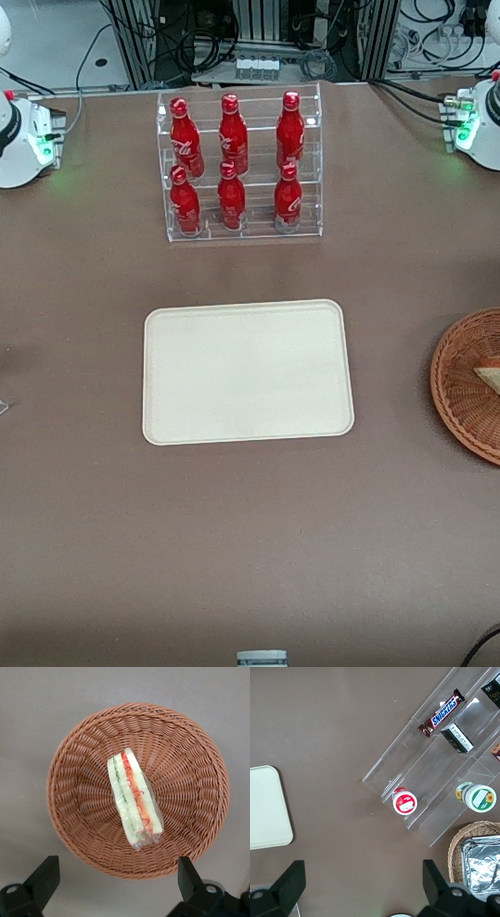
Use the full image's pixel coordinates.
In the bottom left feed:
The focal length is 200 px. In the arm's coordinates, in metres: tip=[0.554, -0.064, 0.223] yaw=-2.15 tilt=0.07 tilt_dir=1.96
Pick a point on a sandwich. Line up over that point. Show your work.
Sandwich: at (133, 800)
Spot straight below the gripper: (129, 815)
Offset right in the picture ≈ 0.007 m
Offset up in the picture ≈ 0.017 m
Picture right, in the arm's axes = (cos(yaw), sin(yaw)) = (cos(-2.15), sin(-2.15)) = (-0.547, -0.837)
Picture up, in the arm's axes = (-sin(yaw), cos(yaw)) = (0.837, -0.547)
Move = offset right × picture right + offset up × picture up = 0.007 × (-0.547, -0.837) + 0.017 × (0.837, -0.547) = (0.010, -0.015) m
New position = tip + move = (0.554, -0.064) + (0.010, -0.015) = (0.564, -0.079) m
Length of the move = √(0.010² + (-0.015)²) = 0.018 m
Lined up before the move (within 0.02 m)? 0.018 < 0.02, so yes
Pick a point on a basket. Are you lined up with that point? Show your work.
Basket: at (76, 760)
Spot straight below the gripper: (129, 815)
Offset right in the picture ≈ -0.093 m
Offset up in the picture ≈ 0.068 m
Picture right, in the arm's axes = (cos(yaw), sin(yaw)) = (cos(-2.15), sin(-2.15)) = (-0.547, -0.837)
Picture up, in the arm's axes = (-sin(yaw), cos(yaw)) = (0.837, -0.547)
Move = offset right × picture right + offset up × picture up = -0.093 × (-0.547, -0.837) + 0.068 × (0.837, -0.547) = (0.108, 0.041) m
New position = tip + move = (0.554, -0.064) + (0.108, 0.041) = (0.662, -0.023) m
Length of the move = √(0.108² + 0.041²) = 0.116 m
Lined up (within 0.02 m)? 0.116 ≥ 0.02, so no
